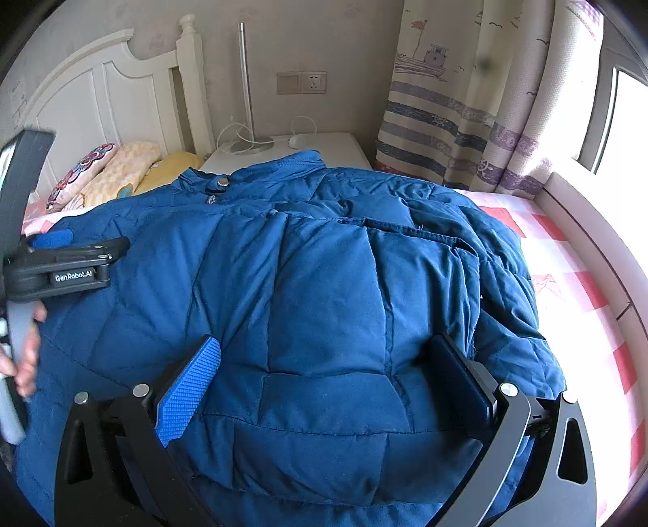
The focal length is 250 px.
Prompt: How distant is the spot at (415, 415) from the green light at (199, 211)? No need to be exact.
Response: green light not visible

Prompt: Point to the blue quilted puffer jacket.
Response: (324, 291)

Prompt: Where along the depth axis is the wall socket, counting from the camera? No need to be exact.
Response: 0.68 meters

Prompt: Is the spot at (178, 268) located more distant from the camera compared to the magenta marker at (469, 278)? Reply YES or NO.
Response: magenta marker not found

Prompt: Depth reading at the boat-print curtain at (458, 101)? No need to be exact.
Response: 0.41 meters

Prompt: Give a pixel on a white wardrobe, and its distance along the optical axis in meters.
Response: not found

